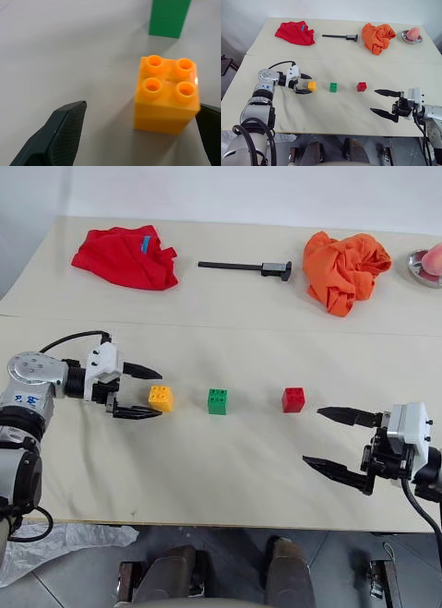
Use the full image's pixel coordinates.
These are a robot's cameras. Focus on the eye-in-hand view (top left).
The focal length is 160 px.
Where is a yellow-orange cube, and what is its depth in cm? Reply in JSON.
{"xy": [167, 94], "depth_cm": 7.8}
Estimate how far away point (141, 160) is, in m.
0.097
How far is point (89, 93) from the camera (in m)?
0.125
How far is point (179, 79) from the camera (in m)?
0.083
